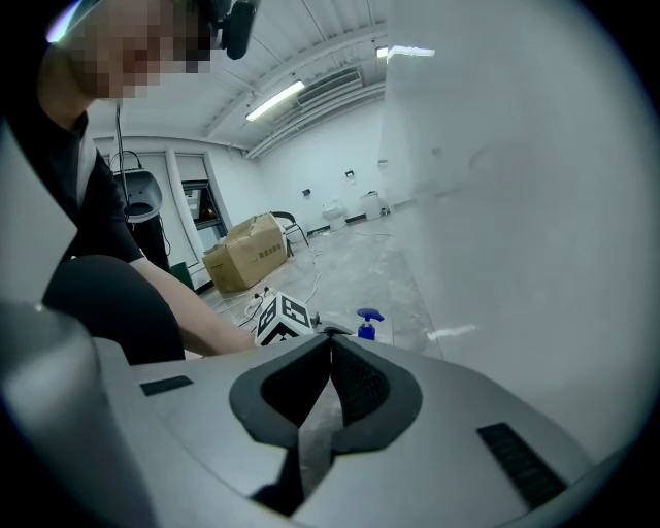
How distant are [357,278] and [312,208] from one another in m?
3.450

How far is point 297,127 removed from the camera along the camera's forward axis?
9.563 ft

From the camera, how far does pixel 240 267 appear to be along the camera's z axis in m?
1.348

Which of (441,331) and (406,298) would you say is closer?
(441,331)

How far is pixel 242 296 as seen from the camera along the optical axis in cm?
123.1

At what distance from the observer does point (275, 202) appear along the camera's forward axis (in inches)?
162.53

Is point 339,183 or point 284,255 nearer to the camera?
point 284,255

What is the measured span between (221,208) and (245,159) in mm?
1749

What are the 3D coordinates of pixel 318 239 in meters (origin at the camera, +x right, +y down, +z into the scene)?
(-0.237, -0.402, 2.716)

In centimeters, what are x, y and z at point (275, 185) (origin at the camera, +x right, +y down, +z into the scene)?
(-153.5, -213.8, 392.3)

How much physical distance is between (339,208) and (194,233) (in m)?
2.808

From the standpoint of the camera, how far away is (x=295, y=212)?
409.3 cm

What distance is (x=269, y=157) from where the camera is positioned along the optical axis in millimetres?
3666

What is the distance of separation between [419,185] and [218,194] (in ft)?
12.403

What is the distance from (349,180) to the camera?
3.407 m

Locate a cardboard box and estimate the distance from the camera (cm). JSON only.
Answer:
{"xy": [248, 254], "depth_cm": 144.3}

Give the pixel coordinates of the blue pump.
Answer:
[367, 327]

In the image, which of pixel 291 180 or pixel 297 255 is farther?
pixel 291 180

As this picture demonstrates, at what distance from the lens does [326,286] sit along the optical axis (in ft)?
3.000
